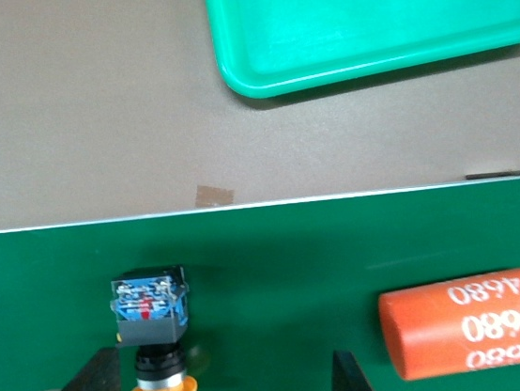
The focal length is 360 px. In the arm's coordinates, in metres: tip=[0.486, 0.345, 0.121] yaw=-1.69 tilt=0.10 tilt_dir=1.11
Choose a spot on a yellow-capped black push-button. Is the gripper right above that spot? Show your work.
Yellow-capped black push-button: at (152, 324)
Where the gripper would land: (242, 318)
Error right in the image ≈ -0.041 m
Error up in the image ≈ 0.009 m
Image right, in the arm's axes = (cos(yaw), sin(yaw)) = (cos(-1.69), sin(-1.69)) = (-0.119, -0.993)
Image up, in the arm's axes = (-sin(yaw), cos(yaw)) = (0.993, -0.119)
Move = error right · image right + error up · image up = -0.041 · (-0.119, -0.993) + 0.009 · (0.993, -0.119) = (0.014, 0.040) m
New position = tip + move = (0.486, 0.345) + (0.014, 0.040) = (0.500, 0.385) m
Distance to move = √(0.014² + 0.040²) = 0.042 m
Lined up (within 0.02 m)? 0.042 ≥ 0.02, so no
